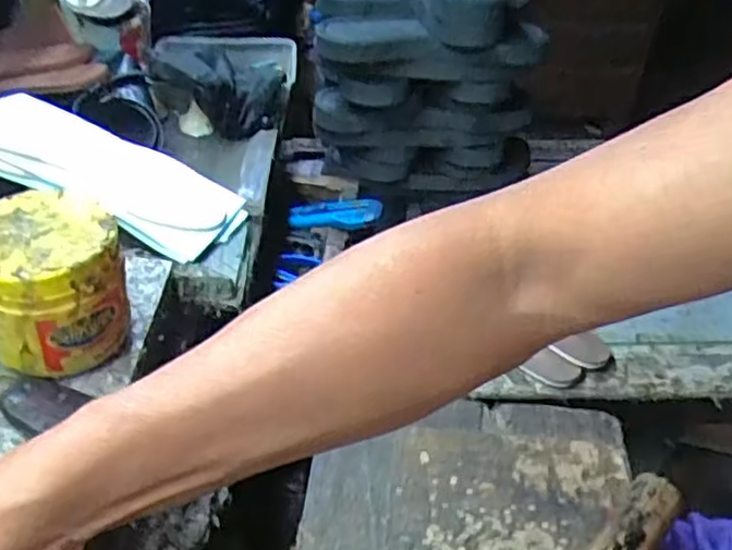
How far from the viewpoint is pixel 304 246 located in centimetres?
75.2

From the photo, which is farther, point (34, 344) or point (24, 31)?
point (24, 31)

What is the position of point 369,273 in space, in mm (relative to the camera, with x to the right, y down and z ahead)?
(2, -1, 324)

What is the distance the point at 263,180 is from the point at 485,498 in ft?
1.21

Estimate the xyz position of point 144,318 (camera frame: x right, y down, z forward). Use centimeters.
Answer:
(-16.7, 3.3, 53.7)

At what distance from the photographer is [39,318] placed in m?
0.44

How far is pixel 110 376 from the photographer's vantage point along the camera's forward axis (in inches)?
19.37

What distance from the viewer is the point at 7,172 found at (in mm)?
599

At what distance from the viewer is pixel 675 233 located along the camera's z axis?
28.1 centimetres

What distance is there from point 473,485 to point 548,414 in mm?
95

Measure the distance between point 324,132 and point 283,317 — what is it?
0.51 meters

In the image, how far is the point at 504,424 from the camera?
592mm

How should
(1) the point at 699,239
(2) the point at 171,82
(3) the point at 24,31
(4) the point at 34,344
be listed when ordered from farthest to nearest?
(3) the point at 24,31 → (2) the point at 171,82 → (4) the point at 34,344 → (1) the point at 699,239

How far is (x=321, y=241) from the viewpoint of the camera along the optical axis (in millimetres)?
773

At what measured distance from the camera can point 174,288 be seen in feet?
1.91

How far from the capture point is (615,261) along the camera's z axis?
0.30 metres

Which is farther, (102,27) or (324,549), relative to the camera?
(102,27)

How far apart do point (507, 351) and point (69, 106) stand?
1.738ft

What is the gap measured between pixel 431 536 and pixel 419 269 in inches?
10.85

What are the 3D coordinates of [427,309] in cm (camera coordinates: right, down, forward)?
(2.7, 1.6, 32.3)

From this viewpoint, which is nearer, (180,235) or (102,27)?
(180,235)

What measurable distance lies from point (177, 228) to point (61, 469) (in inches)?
13.07

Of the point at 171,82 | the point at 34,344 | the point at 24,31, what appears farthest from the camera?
the point at 24,31
